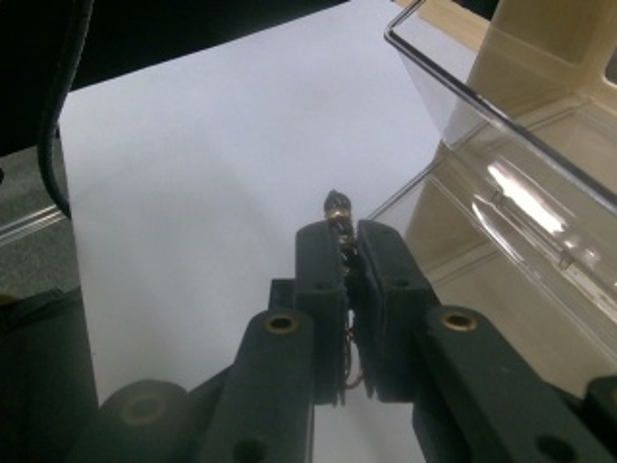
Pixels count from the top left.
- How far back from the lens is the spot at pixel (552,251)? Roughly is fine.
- 0.19 m.
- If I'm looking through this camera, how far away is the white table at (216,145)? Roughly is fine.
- 0.45 m.
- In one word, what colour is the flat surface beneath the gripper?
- White
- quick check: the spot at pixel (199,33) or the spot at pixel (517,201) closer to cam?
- The spot at pixel (517,201).
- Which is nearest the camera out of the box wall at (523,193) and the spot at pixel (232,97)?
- The box wall at (523,193).
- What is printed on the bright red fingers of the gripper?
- The gripper's fingers are not bright red but dark, and no printing can be seen on them.
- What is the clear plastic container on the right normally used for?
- It is normally used for holding or storing things.
